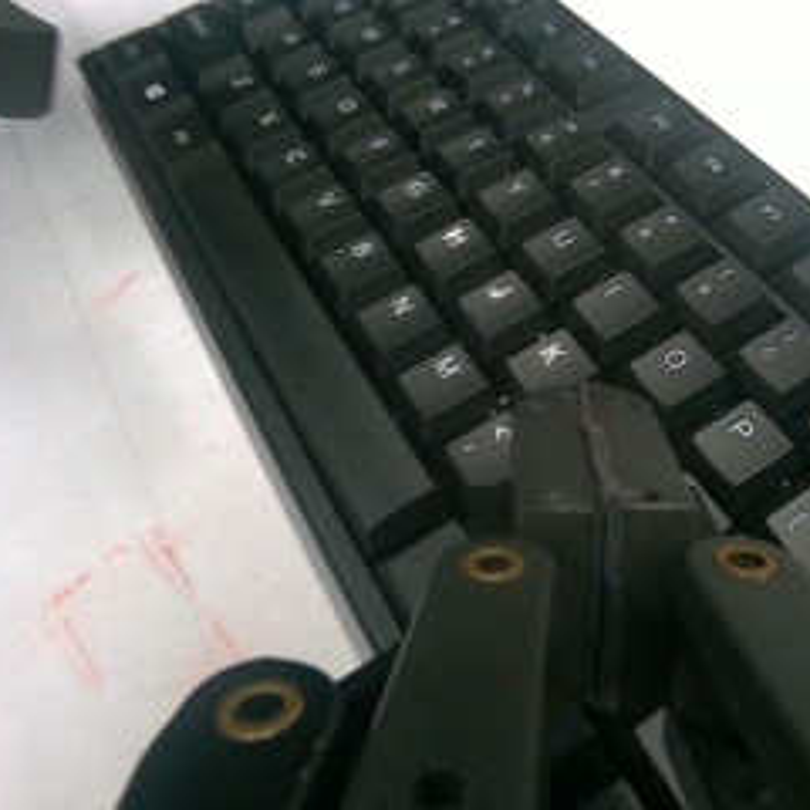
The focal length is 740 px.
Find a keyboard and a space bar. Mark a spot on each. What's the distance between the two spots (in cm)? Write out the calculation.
Keyboard: at (467, 227), depth ≈ 16.3 cm
Space bar: at (372, 470), depth ≈ 13.6 cm
Difference in the image plane ≈ 5.4 cm
Depth difference = 16.3 - 13.6 = 2.7 cm
Distance = sqrt(difference in the image plane^2 + depth difference^2) = sqrt(5.4^2 + 2.7^2) = 6.0 cm
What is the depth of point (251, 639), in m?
0.14
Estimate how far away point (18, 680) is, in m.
0.14
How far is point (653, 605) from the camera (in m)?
0.08
